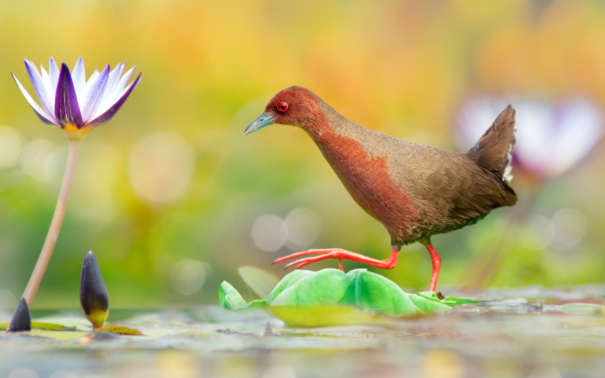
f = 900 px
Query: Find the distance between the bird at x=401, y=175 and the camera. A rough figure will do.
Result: 696 millimetres
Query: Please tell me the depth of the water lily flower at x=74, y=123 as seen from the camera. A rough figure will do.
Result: 580 millimetres
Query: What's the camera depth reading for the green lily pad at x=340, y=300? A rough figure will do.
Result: 588 millimetres
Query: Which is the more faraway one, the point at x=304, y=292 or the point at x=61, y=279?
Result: The point at x=61, y=279
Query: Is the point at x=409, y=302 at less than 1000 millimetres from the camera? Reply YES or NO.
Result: YES
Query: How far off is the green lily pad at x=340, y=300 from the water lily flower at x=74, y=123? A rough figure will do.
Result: 206 millimetres
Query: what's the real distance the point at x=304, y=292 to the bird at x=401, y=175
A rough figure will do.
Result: 158 millimetres
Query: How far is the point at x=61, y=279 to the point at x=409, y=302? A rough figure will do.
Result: 426 millimetres
